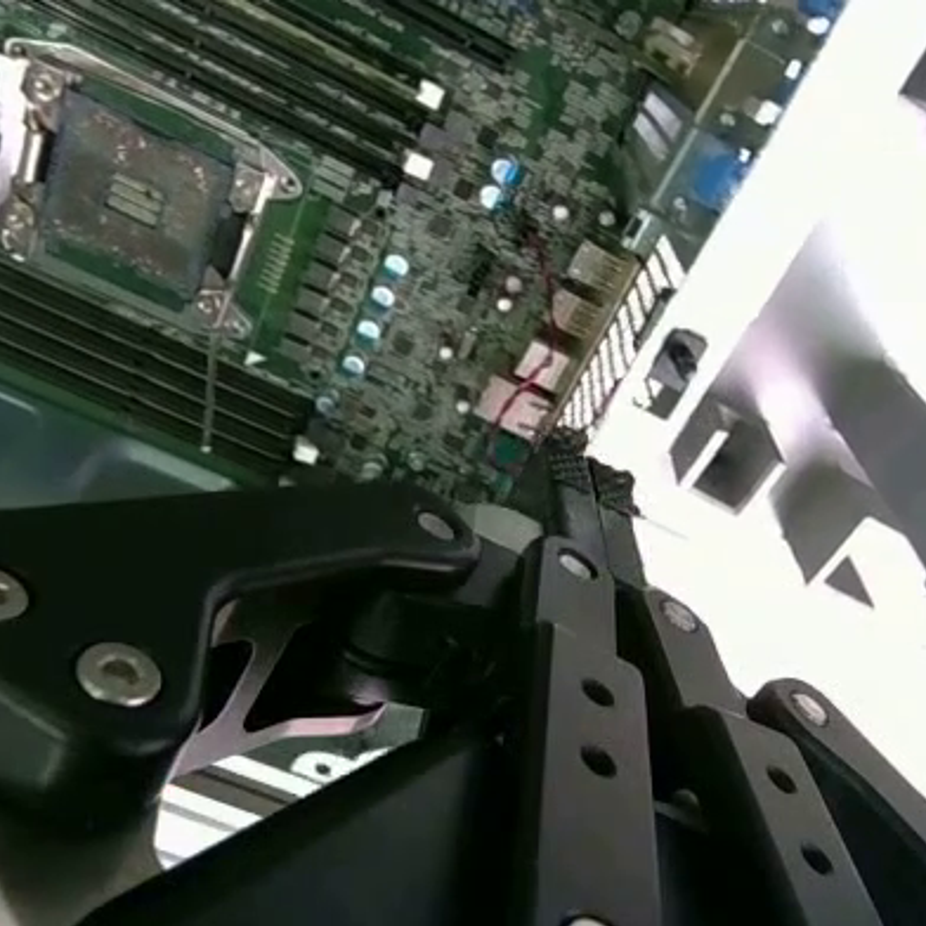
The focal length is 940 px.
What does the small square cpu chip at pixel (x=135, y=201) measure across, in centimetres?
That'd be about 6.0 cm.
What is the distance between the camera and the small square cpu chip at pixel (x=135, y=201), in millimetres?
About 325 mm from the camera.
